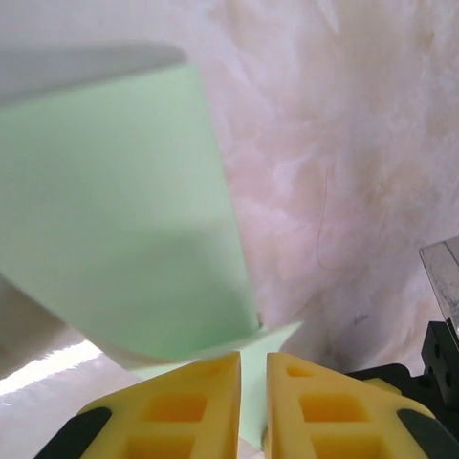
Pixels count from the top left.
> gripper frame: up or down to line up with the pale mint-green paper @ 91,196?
up
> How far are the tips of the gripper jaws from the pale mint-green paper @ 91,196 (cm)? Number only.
6.1
